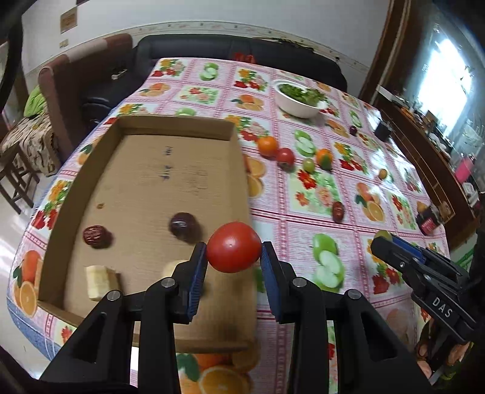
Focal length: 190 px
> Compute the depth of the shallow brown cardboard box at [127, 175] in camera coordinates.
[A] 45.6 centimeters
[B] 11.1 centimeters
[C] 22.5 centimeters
C
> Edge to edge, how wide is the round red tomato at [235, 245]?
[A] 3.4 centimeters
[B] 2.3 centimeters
A
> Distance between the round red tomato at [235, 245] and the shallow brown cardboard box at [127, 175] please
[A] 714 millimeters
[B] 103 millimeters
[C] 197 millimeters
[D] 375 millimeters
C
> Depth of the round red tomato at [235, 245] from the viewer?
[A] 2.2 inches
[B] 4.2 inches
B
